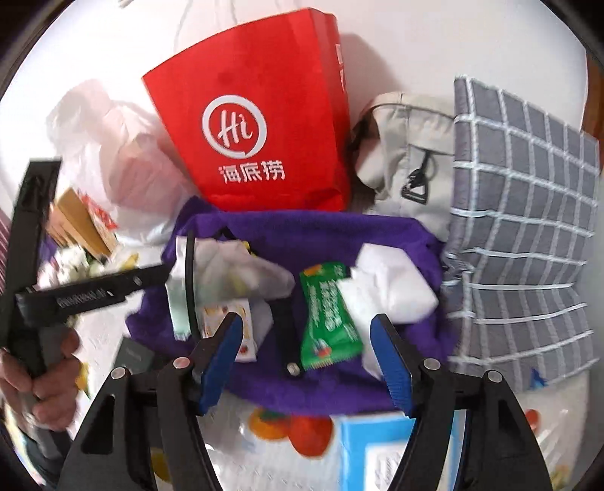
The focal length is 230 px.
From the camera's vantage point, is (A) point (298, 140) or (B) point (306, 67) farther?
(A) point (298, 140)

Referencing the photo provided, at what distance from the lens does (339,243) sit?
0.951ft

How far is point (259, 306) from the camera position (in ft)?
0.801

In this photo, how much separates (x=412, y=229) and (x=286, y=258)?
0.159 m

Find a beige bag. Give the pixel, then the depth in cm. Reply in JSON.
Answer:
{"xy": [408, 151], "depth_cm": 22.5}

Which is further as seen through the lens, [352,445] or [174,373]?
[352,445]

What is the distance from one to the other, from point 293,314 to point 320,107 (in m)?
0.218

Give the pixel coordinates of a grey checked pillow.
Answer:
(529, 227)

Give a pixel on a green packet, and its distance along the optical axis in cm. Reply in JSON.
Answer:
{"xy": [328, 317], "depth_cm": 20.7}

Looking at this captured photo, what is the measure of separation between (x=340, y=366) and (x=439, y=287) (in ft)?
0.419

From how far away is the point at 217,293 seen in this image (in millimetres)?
239

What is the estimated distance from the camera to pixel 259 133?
23.0 centimetres

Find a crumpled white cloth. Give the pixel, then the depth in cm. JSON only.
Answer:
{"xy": [393, 280], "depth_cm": 18.2}

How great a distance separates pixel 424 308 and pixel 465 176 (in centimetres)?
12.0

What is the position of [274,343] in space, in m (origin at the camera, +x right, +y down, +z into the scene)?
(-0.033, 0.090, 0.228)

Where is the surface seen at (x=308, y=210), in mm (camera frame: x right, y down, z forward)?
(2, -58, 293)

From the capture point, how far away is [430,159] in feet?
0.693

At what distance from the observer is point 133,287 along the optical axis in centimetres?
13.9

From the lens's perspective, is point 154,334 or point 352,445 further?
point 154,334

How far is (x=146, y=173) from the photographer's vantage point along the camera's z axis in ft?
0.913

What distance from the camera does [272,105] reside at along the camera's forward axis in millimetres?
200

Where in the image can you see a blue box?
(378,453)
